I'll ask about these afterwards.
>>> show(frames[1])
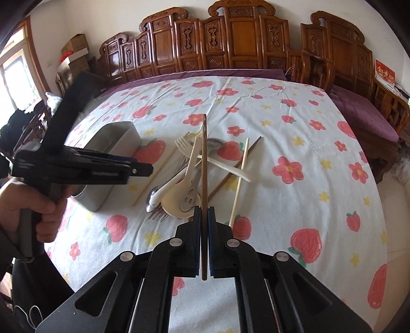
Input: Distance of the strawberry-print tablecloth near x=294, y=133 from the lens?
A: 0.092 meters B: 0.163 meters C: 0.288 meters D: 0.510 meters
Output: C
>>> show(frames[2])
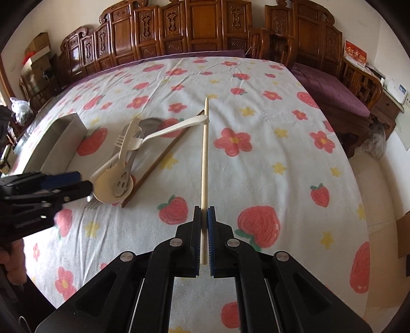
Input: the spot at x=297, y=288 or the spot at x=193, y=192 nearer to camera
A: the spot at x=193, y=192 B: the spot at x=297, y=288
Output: B
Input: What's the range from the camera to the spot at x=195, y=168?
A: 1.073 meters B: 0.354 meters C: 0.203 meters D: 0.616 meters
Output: C
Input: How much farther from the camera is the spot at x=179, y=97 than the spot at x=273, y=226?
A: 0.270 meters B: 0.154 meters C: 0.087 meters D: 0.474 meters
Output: B
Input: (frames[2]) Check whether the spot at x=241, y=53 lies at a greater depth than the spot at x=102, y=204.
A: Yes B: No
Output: A
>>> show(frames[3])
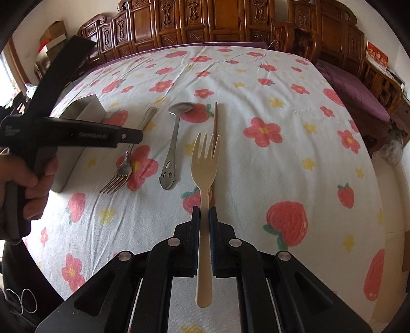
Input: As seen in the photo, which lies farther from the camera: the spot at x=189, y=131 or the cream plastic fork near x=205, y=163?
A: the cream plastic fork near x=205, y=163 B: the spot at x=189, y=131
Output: B
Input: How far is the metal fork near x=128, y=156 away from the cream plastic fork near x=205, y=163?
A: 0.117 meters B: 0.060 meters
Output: A
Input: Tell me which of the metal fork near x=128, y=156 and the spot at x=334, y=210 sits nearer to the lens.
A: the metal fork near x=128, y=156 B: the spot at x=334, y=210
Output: B
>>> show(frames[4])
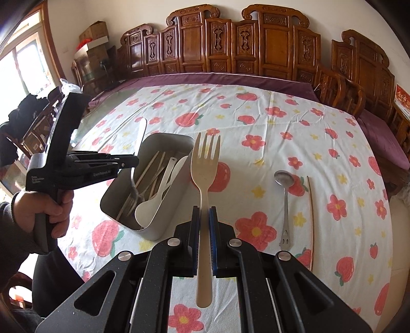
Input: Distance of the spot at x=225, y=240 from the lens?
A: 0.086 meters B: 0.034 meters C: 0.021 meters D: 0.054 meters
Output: A
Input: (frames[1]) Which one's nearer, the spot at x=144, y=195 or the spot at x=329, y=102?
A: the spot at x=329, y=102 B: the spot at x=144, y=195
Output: B
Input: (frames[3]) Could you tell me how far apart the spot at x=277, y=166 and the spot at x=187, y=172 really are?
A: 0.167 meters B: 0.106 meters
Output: B
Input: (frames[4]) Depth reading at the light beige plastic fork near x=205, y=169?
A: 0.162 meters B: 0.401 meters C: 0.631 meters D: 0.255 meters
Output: A
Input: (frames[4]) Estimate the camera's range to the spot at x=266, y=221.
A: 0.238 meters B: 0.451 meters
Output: A
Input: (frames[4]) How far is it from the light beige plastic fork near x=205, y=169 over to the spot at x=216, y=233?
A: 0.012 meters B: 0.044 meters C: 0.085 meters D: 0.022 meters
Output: C
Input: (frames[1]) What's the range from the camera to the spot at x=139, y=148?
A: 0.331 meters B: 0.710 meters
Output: A
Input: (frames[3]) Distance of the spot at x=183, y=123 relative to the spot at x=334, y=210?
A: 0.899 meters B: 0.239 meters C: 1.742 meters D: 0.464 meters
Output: B
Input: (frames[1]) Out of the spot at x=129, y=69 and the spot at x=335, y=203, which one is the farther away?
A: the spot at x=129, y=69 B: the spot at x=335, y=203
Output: A
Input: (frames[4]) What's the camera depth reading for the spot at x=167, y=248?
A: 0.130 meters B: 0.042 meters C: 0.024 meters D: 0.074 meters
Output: D
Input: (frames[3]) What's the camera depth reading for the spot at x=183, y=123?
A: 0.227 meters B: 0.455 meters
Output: A
